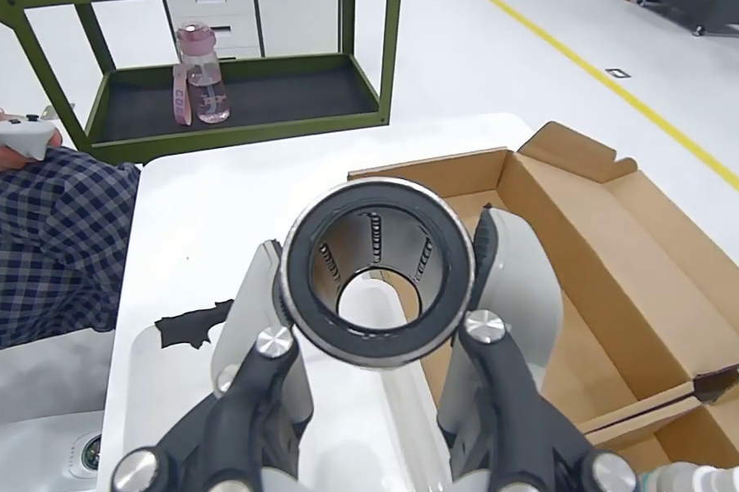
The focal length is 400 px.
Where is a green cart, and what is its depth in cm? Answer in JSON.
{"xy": [287, 95], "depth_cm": 105.0}
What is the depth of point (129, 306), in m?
0.408
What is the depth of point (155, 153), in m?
0.841
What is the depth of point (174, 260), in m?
0.450
